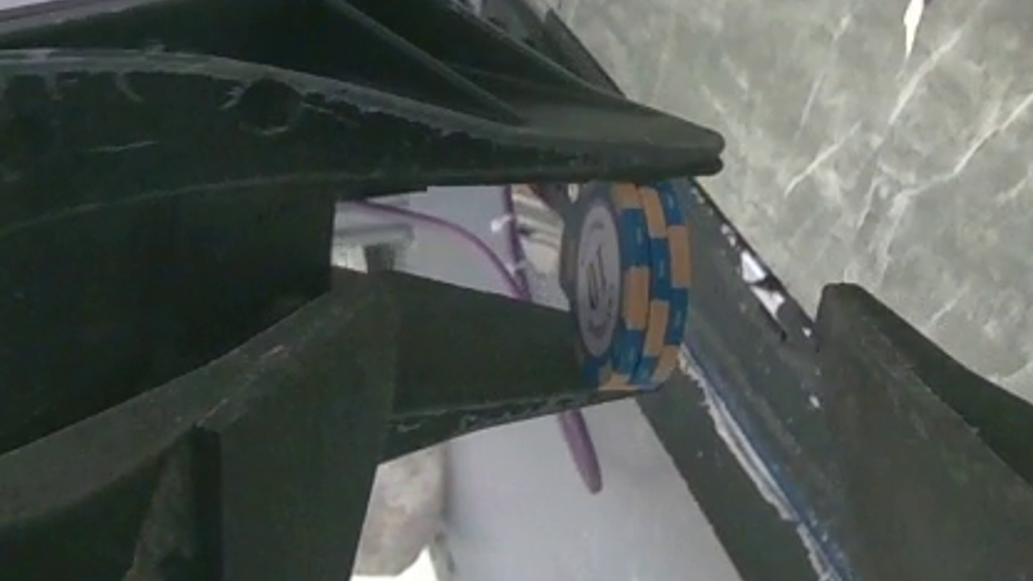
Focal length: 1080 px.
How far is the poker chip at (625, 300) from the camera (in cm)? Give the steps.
True size ≈ 3.4 cm
Endpoints: (625, 184), (625, 388)
Size in pixels = 388 - 184 = 204 px
Distance = focal length · true size / size in pixels = 1080 · 3.4 / 204 = 18.0 cm
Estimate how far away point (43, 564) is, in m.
0.062
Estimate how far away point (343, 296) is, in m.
0.131
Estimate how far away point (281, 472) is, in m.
0.101
